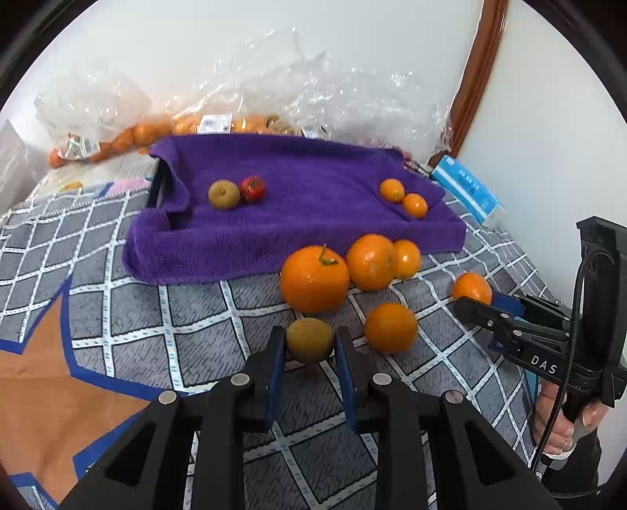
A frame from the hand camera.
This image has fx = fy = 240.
Are the camera and point (225, 281) separated by more than 0.2m?
No.
What's the camera depth reading for point (386, 288), in m?
0.189m.
what depth is point (159, 165) at
Use m.
0.175m.
How far off is point (225, 123) from whoever took this picture, in m?
0.310m.
0.04m — is point (303, 422) closer than that to the camera?
No.
What's the 3D distance point (211, 400) to point (225, 123), in m?
0.382m.
Guess how far point (393, 447) is from the lens. Use m.
0.048m.
